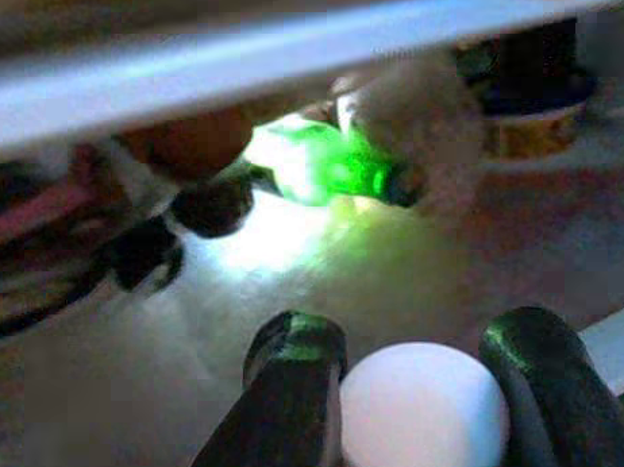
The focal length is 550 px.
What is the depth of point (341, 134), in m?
0.40
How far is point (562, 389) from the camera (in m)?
0.07
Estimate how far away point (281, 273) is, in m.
0.34
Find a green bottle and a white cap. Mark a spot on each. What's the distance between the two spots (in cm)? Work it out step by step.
Green bottle: at (318, 162), depth ≈ 39.6 cm
White cap: at (426, 412), depth ≈ 8.1 cm
Gap in the image plane ≈ 13.1 cm
Depth gap = 39.6 - 8.1 = 31.5 cm
Straight-line distance = √(gap in the image plane² + depth gap²) = √(13.1² + 31.5²) = 34.1 cm
